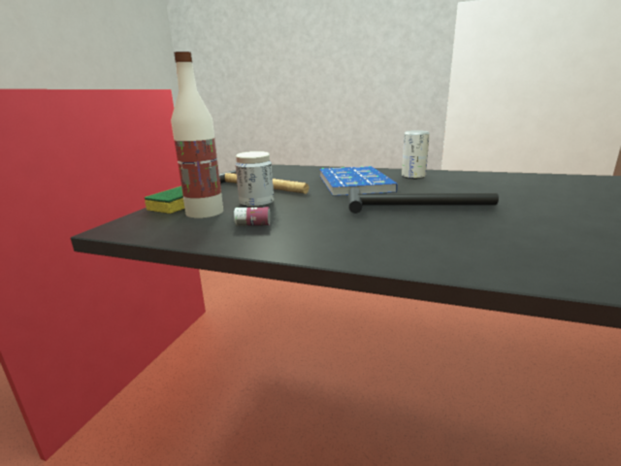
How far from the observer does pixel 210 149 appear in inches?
27.26

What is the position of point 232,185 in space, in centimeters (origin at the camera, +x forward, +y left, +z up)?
(97.4, 21.1, 12.7)

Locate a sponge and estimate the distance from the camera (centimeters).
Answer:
(166, 201), 74.3 centimeters

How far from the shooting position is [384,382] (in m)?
1.203

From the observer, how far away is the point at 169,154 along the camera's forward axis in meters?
1.321

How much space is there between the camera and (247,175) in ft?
2.457

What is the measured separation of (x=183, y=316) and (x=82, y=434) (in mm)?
519

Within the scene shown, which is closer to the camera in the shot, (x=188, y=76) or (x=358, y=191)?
(x=188, y=76)

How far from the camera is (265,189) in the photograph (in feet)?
2.523

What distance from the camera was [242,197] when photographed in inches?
30.54

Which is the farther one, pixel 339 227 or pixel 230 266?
pixel 339 227

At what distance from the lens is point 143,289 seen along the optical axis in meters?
1.258

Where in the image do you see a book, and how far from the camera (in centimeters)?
(358, 179), 91.0 centimeters

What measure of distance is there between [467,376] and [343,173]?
816 millimetres

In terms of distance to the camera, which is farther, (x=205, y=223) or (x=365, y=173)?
(x=365, y=173)

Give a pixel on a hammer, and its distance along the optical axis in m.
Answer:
(417, 199), 0.740 m

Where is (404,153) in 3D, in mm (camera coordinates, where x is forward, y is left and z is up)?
(984, -255, 215)

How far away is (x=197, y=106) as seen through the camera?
66.4 cm

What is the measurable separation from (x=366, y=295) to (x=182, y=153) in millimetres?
1245

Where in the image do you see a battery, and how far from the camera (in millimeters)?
(251, 216), 649 millimeters

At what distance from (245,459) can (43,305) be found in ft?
2.183
